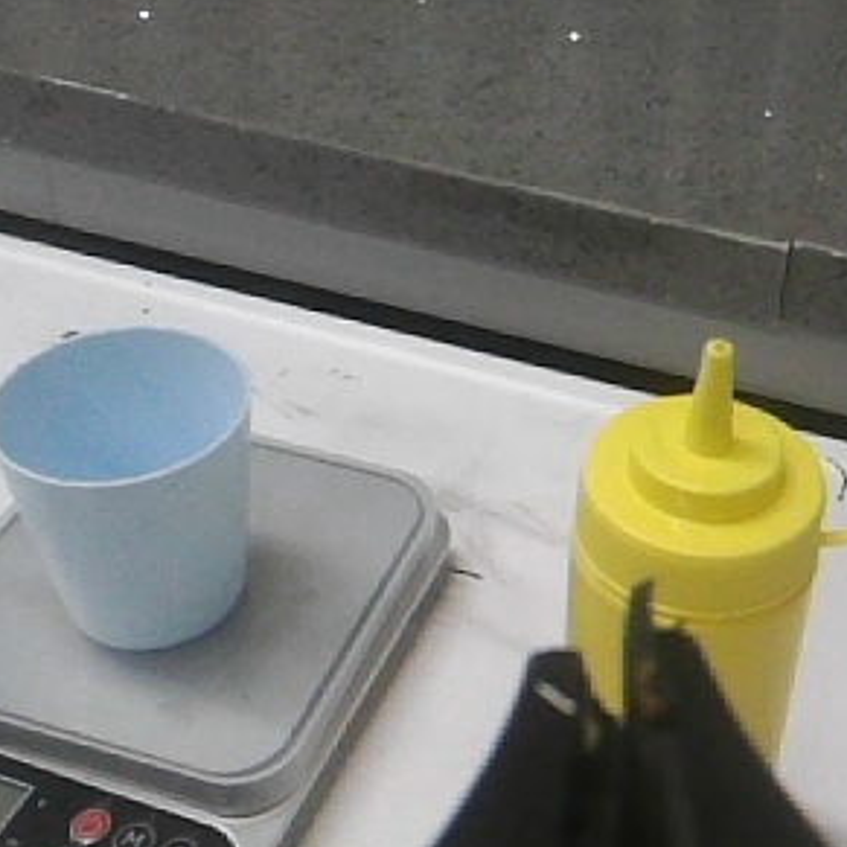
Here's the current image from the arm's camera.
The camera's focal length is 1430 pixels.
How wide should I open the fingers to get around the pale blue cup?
about 6.7cm
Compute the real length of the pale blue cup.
about 9.8cm
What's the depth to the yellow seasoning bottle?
about 34.3cm
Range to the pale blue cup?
about 45.2cm
